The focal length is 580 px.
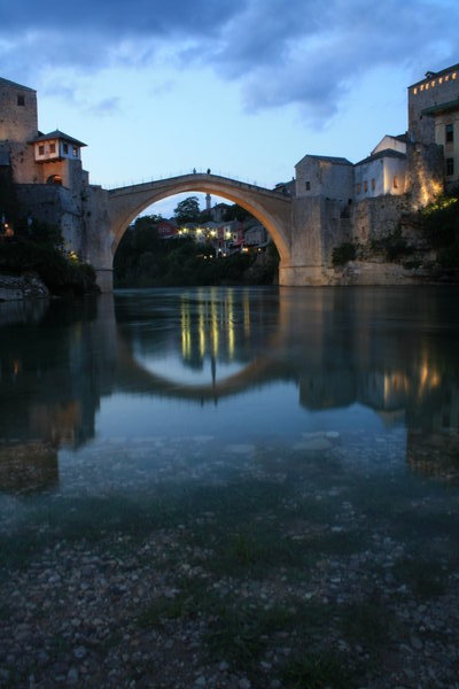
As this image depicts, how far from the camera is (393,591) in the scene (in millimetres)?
1892

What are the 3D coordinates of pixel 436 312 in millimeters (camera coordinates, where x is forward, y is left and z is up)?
(14688, -5272, 803)

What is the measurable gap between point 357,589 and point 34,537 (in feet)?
4.20

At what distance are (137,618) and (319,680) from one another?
578 millimetres

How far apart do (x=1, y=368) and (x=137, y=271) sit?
70.6m

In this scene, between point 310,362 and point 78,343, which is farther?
point 78,343

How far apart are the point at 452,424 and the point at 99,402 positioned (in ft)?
9.29

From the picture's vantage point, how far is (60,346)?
882 centimetres

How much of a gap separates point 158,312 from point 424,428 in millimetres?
14201

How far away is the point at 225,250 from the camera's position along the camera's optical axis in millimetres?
74500

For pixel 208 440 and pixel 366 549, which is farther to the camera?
pixel 208 440

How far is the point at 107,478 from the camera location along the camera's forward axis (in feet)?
9.89

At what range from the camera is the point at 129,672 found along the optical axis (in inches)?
60.9

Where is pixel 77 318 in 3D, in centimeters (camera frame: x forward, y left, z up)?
(1457, 384, 65)

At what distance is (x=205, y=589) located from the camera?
193 centimetres

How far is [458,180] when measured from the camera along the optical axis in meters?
39.5

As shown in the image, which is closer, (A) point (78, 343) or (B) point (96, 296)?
(A) point (78, 343)

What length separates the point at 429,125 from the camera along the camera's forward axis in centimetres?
4256

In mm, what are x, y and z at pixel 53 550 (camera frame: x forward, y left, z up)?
(2211, 675, -789)

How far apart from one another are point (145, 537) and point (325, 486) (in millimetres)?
962

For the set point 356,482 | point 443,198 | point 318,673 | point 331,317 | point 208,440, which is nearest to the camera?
point 318,673

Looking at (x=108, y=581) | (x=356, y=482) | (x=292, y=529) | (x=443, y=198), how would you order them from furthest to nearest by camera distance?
(x=443, y=198), (x=356, y=482), (x=292, y=529), (x=108, y=581)

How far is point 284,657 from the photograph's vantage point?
160cm
